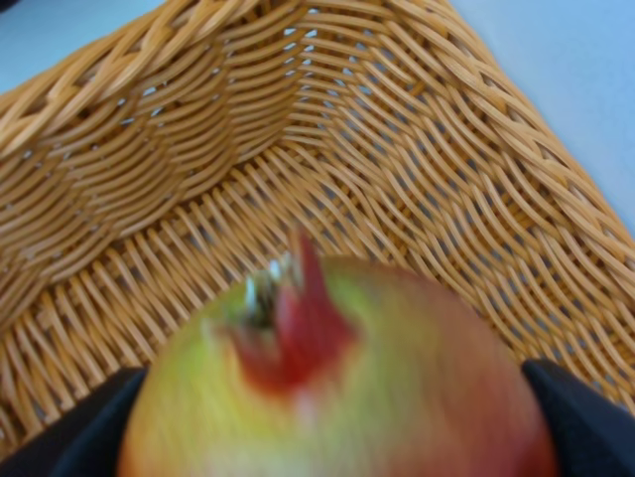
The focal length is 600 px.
Nearer to camera: the surface at (120,389), or the surface at (222,219)?
The surface at (120,389)
Nearer to camera: the surface at (198,99), or the surface at (315,222)?
The surface at (198,99)
Nearer to camera: the surface at (67,88), or the surface at (349,142)?
The surface at (67,88)
Estimate the distance that separates the surface at (67,88) and the surface at (198,99). Use m.
Roughly 0.037 m
Tell me if the surface at (575,387) is beyond 0.14 m from the camera.
No
